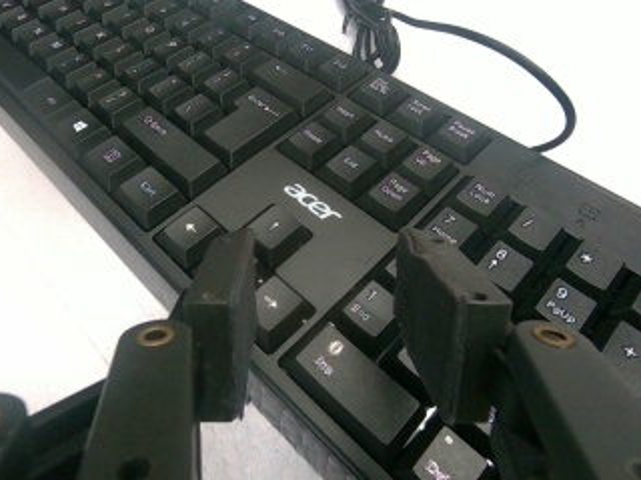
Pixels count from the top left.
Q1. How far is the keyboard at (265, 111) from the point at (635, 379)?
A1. 14.4 centimetres or so.

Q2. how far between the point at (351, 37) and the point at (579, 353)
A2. Estimated: 22.0 centimetres.

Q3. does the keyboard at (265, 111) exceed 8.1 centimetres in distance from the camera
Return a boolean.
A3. True

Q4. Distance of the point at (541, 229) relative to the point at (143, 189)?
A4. That's roughly 13.2 centimetres.

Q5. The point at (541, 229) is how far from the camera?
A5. Depth: 14.2 centimetres.

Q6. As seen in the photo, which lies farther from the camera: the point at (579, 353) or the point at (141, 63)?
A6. The point at (141, 63) is the more distant one.

